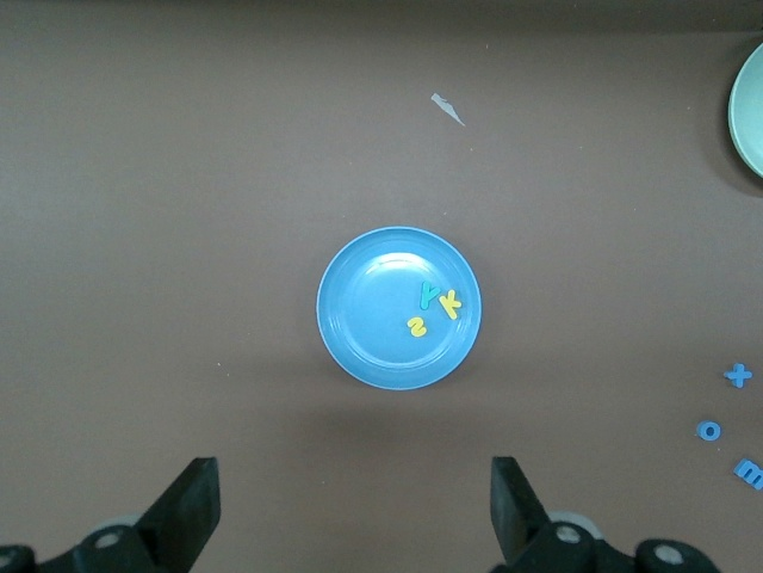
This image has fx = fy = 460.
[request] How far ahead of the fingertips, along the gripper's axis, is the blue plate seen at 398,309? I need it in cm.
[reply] 41.1 centimeters
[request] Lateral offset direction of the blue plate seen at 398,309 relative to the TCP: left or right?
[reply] right
